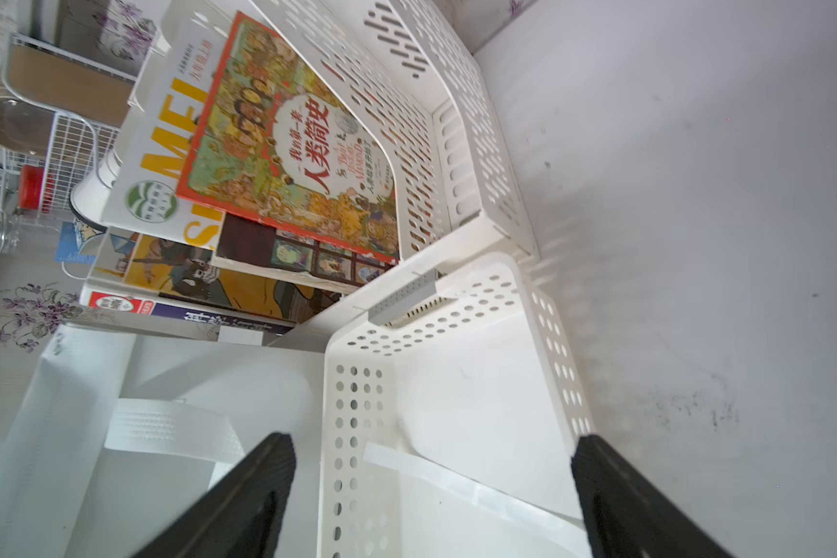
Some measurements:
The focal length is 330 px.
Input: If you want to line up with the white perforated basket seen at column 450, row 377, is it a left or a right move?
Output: Right
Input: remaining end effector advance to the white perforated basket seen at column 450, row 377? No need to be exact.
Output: 168 millimetres
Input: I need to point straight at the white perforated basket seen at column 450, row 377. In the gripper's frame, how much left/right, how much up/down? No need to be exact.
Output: Right 21 millimetres / down 136 millimetres
